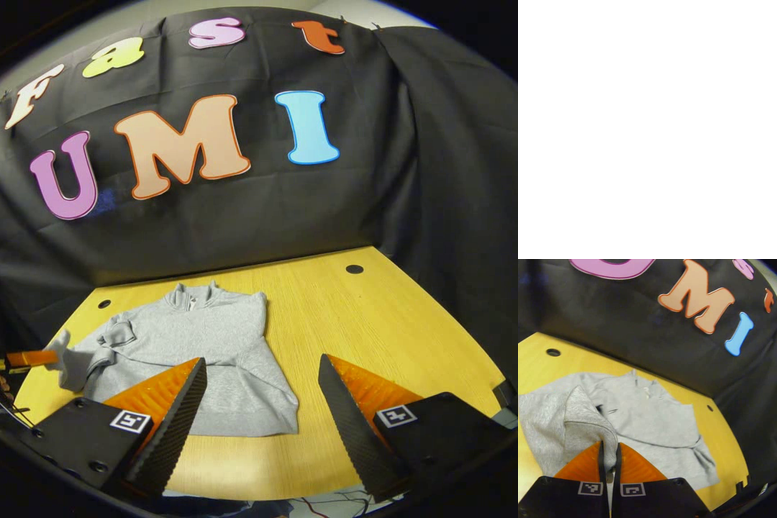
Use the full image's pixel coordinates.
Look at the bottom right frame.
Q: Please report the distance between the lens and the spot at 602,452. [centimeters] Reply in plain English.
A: Along the camera's viewing axis, the spot at 602,452 is 11 cm out.
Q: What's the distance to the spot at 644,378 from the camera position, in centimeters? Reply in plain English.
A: The spot at 644,378 is at a depth of 57 cm.
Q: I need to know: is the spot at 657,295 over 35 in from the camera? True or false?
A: False.
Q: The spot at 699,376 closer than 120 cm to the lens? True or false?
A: True.
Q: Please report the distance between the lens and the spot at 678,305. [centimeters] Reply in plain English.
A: Relative to the camera, the spot at 678,305 sits at a depth of 44 cm.
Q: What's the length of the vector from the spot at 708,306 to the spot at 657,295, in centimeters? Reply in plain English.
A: The distance of the spot at 708,306 from the spot at 657,295 is about 22 cm.
